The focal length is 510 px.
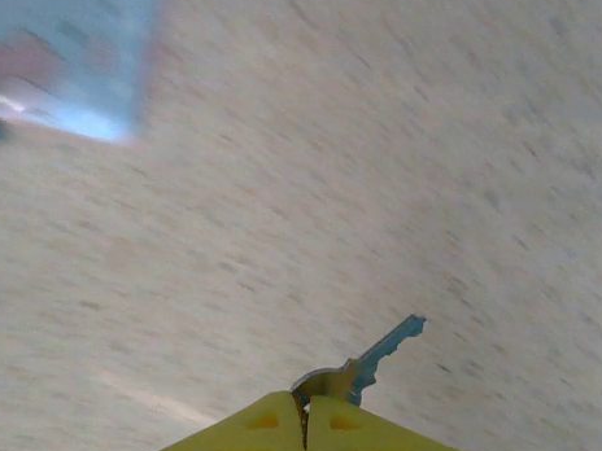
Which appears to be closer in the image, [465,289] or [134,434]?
[465,289]

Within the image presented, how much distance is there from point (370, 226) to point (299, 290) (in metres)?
0.040

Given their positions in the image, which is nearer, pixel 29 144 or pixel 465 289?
pixel 465 289

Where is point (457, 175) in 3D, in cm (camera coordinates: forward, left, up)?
(19.7, -6.0, 1.9)

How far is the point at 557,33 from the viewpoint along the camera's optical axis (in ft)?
0.623

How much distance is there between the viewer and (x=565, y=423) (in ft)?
0.608

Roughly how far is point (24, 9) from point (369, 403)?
0.185 meters

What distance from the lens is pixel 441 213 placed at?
19.8cm

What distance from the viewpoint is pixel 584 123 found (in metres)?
0.187

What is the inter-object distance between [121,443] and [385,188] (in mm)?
165

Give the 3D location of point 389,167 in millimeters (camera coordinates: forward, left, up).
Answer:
(203, -35, 23)

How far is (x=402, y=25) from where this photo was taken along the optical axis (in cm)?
20.4

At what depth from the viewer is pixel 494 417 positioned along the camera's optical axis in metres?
0.191

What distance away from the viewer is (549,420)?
0.187m

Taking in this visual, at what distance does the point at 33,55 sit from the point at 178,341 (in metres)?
0.127

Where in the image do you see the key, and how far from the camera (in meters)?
(387,350), 0.199 meters

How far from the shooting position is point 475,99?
19.6 centimetres

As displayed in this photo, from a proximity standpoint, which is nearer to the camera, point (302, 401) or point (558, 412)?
point (302, 401)
